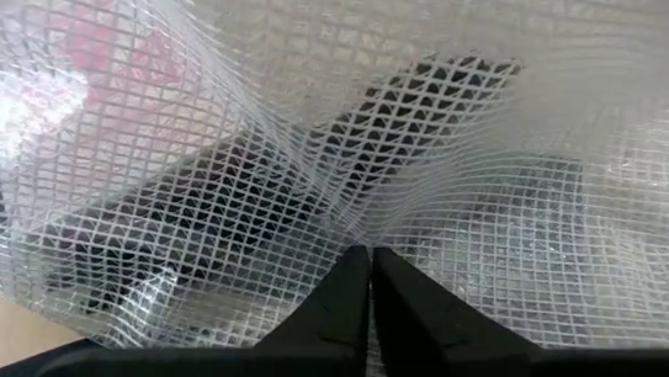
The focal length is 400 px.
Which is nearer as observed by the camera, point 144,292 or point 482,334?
point 482,334

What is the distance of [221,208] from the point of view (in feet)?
0.383

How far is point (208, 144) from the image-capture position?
112mm

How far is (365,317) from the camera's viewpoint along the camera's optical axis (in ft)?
0.237

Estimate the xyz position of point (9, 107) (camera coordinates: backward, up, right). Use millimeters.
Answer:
(-111, 23, -91)

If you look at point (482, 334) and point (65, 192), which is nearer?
point (482, 334)

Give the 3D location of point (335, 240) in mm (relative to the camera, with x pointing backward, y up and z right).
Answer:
(-120, -16, 0)

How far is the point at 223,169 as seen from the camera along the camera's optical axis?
0.114 metres

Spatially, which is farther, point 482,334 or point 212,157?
point 212,157

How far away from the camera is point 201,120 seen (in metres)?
0.110

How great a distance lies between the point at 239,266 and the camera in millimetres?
119

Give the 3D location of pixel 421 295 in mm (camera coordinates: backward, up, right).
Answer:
(-75, -20, 17)

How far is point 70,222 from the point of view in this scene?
11.4 cm

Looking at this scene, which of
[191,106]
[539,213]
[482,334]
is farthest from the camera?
[539,213]

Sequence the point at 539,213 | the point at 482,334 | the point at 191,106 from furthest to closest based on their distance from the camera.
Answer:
1. the point at 539,213
2. the point at 191,106
3. the point at 482,334

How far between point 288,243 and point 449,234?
0.051m

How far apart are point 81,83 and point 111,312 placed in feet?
0.217

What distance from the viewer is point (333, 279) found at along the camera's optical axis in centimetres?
8.3

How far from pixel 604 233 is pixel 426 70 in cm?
8.4

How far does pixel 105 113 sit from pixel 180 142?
22 mm

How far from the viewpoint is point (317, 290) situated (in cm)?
7.7

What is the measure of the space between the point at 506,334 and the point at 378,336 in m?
0.038

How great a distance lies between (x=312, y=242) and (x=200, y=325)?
4.1 centimetres
